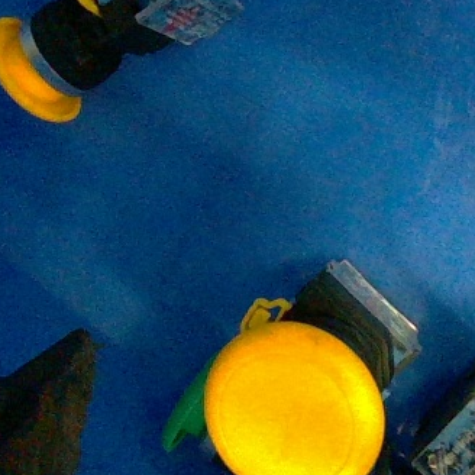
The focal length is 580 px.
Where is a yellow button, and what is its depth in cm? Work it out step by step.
Pixel: (293, 398)
Endpoints: (234, 473), (354, 353)
Span in pixels = √((354 - 234)² + (473 - 353)²) = 170 px
Real span ≈ 3.4 cm
Distance from the camera = focal length × real span / span in pixels = 580 × 3.4 / 170 = 11.6 cm
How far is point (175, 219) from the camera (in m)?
0.200
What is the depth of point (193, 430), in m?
0.170
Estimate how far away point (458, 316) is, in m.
0.168
